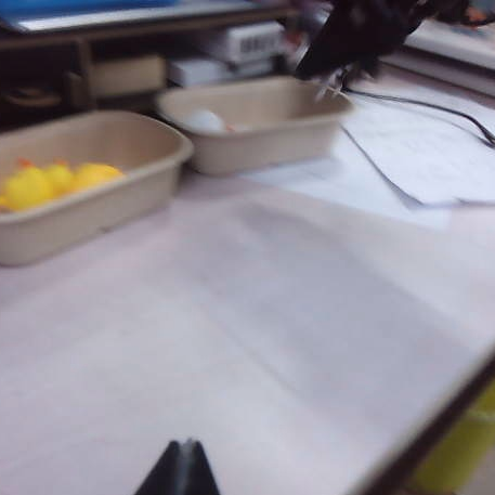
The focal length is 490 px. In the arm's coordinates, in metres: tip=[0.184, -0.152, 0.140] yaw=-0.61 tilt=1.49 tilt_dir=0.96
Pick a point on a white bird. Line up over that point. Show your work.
White bird: pixel (205, 120)
Going straight down, the gripper lands: below the image
Error right in the image ≈ -0.020 m
Error up in the image ≈ 0.386 m
Image right, in the arm's axes = (cos(yaw), sin(yaw)) = (cos(-0.61), sin(-0.61)) = (0.820, -0.573)
Image up, in the arm's axes = (-sin(yaw), cos(yaw)) = (0.573, 0.820)
Move = error right × image right + error up × image up = -0.020 × (0.820, -0.573) + 0.386 × (0.573, 0.820) = (0.205, 0.328) m
New position = tip + move = (0.184, -0.152) + (0.205, 0.328) = (0.389, 0.176) m
Length of the move = √(0.205² + 0.328²) = 0.387 m
Lined up before the move (within 0.02 m)? 0.387 ≥ 0.02, so no
